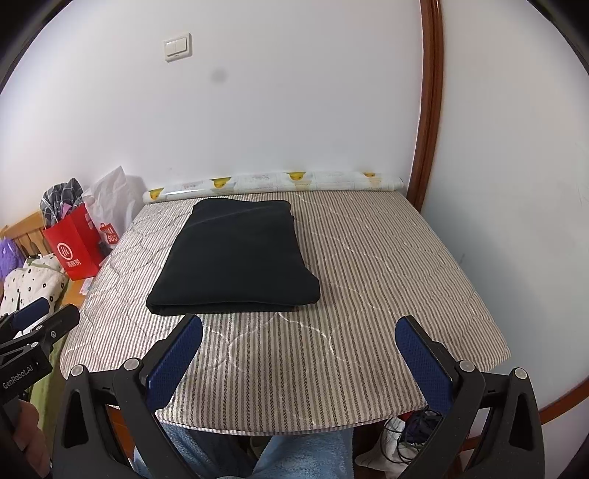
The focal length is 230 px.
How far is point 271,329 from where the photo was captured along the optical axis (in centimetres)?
34.4

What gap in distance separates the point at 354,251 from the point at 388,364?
0.260 m

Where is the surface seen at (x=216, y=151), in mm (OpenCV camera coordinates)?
(-264, -320, 643)

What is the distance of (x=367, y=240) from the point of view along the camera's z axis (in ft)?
1.702

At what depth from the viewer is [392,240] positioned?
20.58 inches

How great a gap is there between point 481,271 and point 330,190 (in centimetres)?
53.2

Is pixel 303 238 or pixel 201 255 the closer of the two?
pixel 201 255

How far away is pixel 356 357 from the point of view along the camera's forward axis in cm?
30.8

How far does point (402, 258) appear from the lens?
47.2 cm

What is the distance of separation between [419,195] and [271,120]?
0.583 meters

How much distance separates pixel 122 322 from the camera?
1.062 feet

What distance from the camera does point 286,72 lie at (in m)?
0.506

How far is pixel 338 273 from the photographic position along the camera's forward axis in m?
0.439

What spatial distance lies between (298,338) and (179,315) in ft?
0.692

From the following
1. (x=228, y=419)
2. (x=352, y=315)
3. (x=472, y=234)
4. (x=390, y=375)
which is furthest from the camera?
(x=472, y=234)

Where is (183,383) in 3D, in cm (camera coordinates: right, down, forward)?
(-16.9, 19.2, 26.1)

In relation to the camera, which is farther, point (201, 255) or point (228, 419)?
point (201, 255)

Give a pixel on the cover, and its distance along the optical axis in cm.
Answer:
[386,265], 45.8 cm
